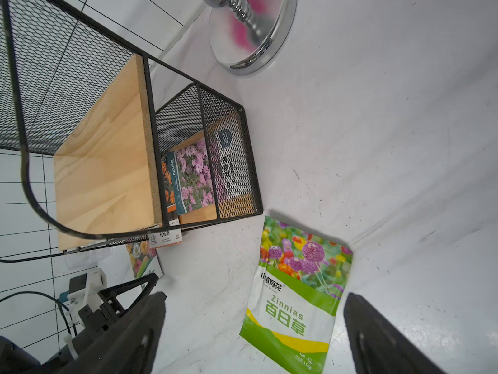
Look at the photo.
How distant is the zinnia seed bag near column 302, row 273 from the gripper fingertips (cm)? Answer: Close to 19 cm.
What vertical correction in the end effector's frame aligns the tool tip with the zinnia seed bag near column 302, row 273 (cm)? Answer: Go 12 cm down.
